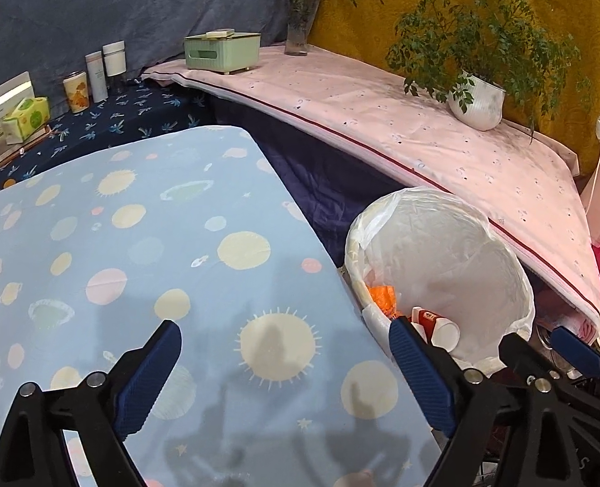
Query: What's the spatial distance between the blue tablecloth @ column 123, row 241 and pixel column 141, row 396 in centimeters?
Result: 25.6 centimeters
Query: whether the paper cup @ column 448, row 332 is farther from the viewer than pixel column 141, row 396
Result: yes
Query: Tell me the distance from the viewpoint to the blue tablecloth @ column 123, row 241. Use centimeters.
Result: 27.1 centimeters
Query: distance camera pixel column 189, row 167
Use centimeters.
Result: 38.0 centimeters
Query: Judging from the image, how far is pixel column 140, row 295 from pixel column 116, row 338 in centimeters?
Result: 4.9 centimeters
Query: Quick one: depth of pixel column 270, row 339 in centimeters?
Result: 22.1 centimeters
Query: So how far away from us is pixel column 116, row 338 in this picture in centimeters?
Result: 19.7 centimeters
